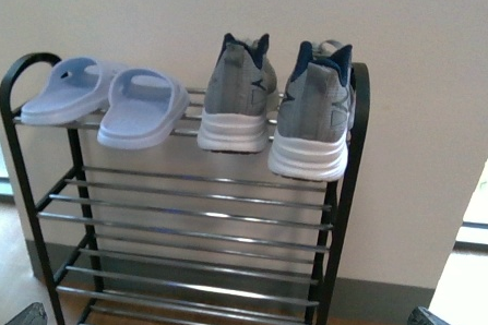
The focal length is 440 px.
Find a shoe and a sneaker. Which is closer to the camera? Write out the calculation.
Shoe: at (240, 95), depth ≈ 49.5 cm
Sneaker: at (316, 111), depth ≈ 44.1 cm
Depths: 44.1 < 49.5
Closer to the camera: sneaker
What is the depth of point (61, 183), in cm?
77.1
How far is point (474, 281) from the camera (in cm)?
105.3
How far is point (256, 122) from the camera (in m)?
0.506
